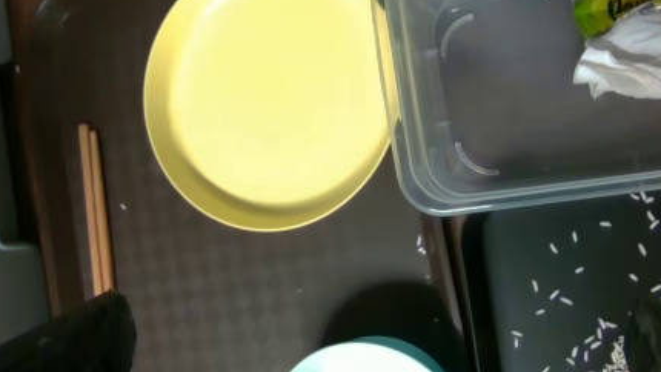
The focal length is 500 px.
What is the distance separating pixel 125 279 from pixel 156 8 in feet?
0.68

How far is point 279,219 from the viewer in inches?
13.39

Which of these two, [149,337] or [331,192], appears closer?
[331,192]

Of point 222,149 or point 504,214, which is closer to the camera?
point 504,214

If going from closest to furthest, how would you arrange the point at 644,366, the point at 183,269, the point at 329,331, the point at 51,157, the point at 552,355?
the point at 644,366 < the point at 552,355 < the point at 329,331 < the point at 183,269 < the point at 51,157

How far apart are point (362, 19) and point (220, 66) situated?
10.9cm

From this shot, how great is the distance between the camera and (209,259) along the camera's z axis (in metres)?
0.37

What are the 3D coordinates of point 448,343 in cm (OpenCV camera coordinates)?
(7.4, 9.8, 31.3)

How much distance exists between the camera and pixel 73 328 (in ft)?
0.27

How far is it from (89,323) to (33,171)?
0.39 m

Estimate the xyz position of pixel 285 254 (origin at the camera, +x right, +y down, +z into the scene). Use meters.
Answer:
(-0.030, 0.046, 0.350)

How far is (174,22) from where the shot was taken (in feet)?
1.17

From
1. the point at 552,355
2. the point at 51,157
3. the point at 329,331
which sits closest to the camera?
the point at 552,355

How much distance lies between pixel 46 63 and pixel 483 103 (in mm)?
348

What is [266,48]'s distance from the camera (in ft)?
1.14

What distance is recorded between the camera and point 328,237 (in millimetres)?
338

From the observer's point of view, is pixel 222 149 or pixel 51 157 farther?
pixel 51 157

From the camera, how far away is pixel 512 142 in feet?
0.95

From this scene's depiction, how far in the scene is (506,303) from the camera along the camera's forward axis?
11.81 inches

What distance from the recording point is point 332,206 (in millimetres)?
320

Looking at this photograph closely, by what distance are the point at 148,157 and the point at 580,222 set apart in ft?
1.00

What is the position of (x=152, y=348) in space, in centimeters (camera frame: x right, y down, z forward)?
(-13.0, 12.0, 38.9)

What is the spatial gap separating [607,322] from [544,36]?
0.17 meters
